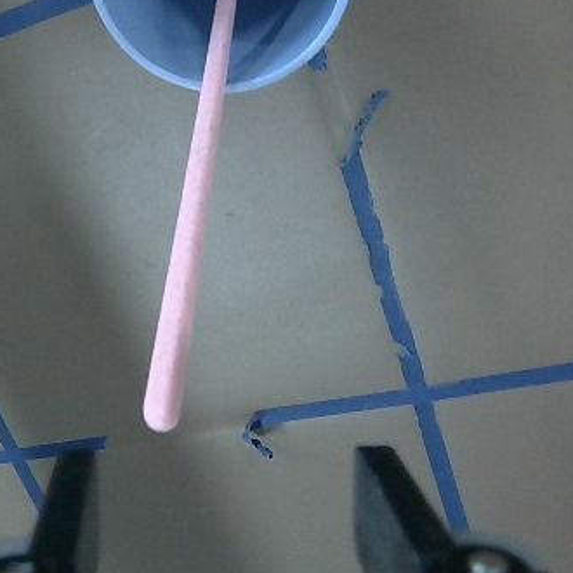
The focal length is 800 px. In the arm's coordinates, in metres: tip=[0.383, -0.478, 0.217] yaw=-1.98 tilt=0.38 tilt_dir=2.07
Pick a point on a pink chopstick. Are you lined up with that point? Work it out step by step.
Pink chopstick: at (164, 400)
Spot straight below the gripper: (311, 144)
Offset right in the image: about -0.018 m
Offset up in the image: about 0.004 m
Image right, in the arm's axes = (cos(yaw), sin(yaw)) = (cos(-1.98), sin(-1.98)) = (-0.398, -0.917)
Image up, in the arm's axes = (-sin(yaw), cos(yaw)) = (0.917, -0.398)
Move = offset right * image right + offset up * image up = -0.018 * (-0.398, -0.917) + 0.004 * (0.917, -0.398) = (0.011, 0.015) m
Goal = tip + move = (0.383, -0.478) + (0.011, 0.015) = (0.394, -0.463) m
Length of the move = sqrt(0.011^2 + 0.015^2) = 0.019 m
Lined up (within 0.02 m)? 0.019 < 0.02, so yes
